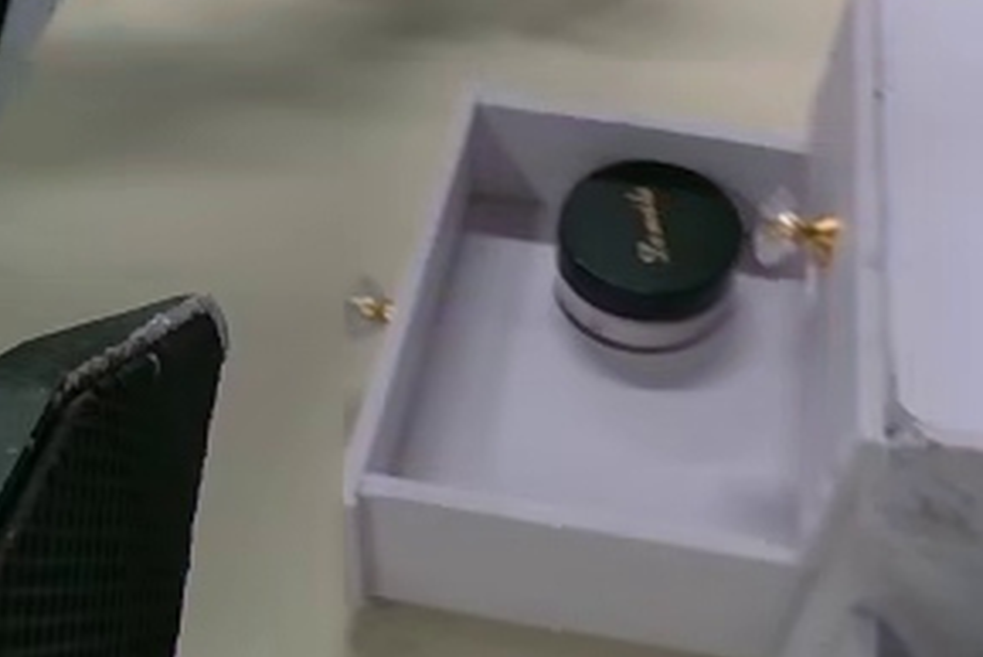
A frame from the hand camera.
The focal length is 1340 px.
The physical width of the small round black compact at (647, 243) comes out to 5 centimetres.
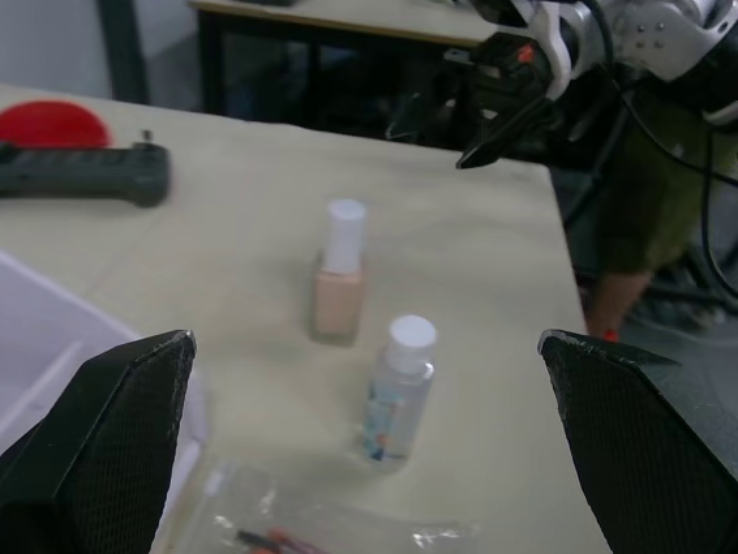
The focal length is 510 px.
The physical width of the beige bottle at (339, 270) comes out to 3 centimetres.
